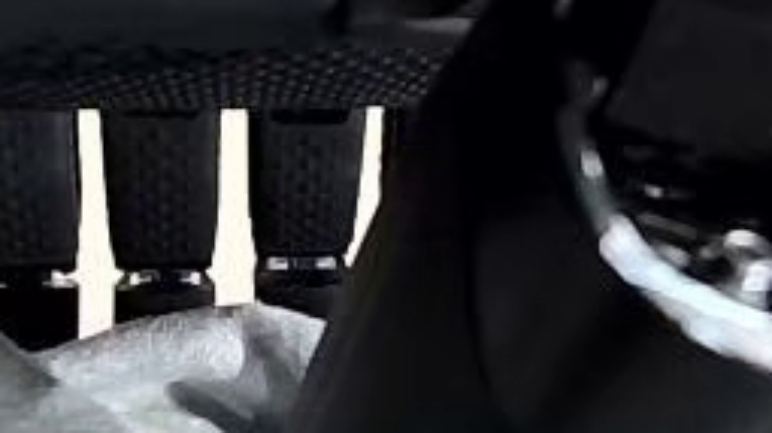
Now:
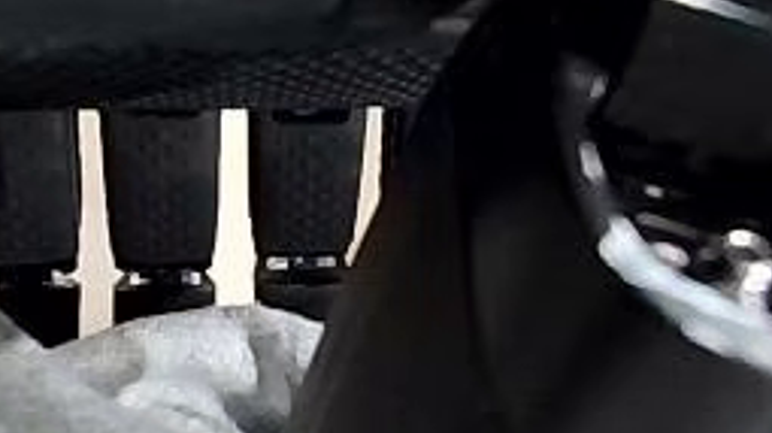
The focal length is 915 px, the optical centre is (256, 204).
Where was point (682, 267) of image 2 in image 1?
on the gripper
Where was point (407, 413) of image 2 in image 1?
on the gripper
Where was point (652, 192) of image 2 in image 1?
on the gripper
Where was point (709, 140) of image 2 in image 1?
on the gripper
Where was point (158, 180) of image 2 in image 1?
on the gripper
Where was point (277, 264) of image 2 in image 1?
on the gripper
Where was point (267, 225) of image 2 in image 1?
on the gripper
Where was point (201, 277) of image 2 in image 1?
on the gripper
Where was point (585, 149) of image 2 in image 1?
on the gripper
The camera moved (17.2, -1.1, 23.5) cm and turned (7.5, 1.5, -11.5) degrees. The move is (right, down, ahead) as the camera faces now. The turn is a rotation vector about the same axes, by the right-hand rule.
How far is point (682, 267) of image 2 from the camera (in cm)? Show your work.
Same point in image 1: it moves with the camera, so can't triangulate
Estimated depth ≈ 6.3 cm
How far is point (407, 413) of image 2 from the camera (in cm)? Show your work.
Same point in image 1: it moves with the camera, so can't triangulate
Estimated depth ≈ 8.2 cm
